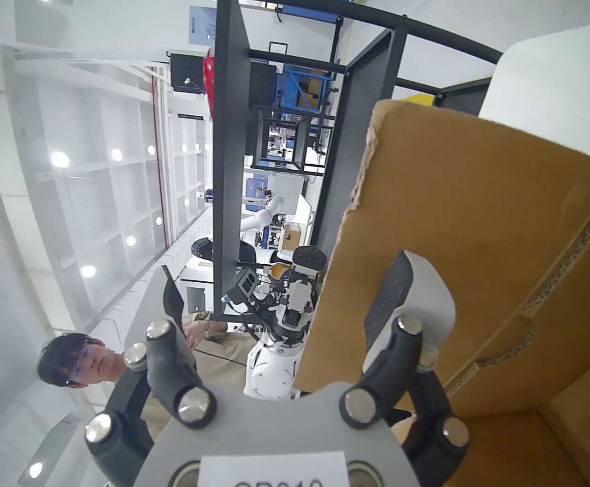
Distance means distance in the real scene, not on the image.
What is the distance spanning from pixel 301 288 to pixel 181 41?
13.625 ft

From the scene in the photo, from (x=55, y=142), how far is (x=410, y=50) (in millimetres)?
4759

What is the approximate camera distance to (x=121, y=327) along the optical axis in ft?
13.46

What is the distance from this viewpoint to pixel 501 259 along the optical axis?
109 millimetres

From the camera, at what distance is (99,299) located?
4074 mm

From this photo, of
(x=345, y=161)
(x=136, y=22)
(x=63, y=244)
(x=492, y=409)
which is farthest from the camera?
(x=63, y=244)

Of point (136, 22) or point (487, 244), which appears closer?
point (487, 244)

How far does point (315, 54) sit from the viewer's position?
10.976ft

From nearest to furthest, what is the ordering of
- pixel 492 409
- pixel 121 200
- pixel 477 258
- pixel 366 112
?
pixel 477 258
pixel 492 409
pixel 366 112
pixel 121 200

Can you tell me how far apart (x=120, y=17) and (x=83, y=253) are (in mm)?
3678

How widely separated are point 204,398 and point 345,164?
0.68 metres

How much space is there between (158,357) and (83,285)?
523.3 cm

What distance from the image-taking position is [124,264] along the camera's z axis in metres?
4.59

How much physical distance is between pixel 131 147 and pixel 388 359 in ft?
19.20

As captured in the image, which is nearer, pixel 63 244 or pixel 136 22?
pixel 136 22

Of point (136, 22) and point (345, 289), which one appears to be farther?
point (136, 22)

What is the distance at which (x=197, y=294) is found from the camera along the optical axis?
4.87 meters

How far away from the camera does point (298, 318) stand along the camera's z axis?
0.34 m

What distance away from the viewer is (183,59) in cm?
305.8

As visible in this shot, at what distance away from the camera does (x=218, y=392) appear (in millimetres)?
60

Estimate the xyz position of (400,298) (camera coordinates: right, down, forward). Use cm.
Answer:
(4.0, 2.1, 8.2)

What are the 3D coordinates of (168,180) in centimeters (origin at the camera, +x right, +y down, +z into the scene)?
(-285.8, -141.4, 507.2)

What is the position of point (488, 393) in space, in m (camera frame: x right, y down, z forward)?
(0.163, 0.124, 0.171)
